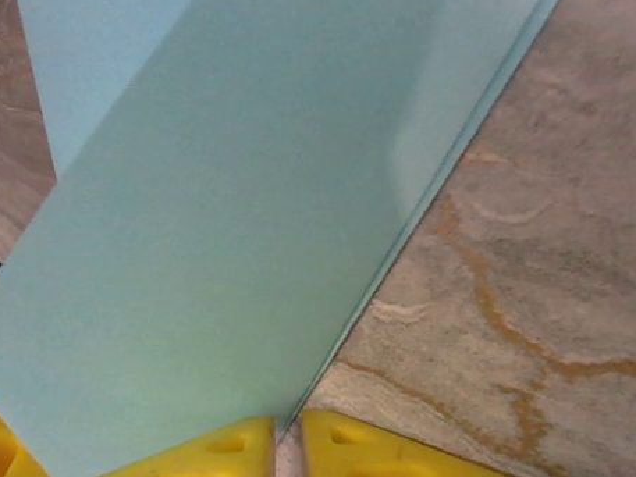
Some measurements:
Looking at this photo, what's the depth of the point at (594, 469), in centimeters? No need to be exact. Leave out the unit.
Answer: 6
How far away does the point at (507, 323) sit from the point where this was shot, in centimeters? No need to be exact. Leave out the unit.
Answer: 7
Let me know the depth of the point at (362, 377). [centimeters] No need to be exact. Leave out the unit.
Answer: 8
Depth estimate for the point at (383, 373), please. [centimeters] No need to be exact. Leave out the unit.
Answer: 8
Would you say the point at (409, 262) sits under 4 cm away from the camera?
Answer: no
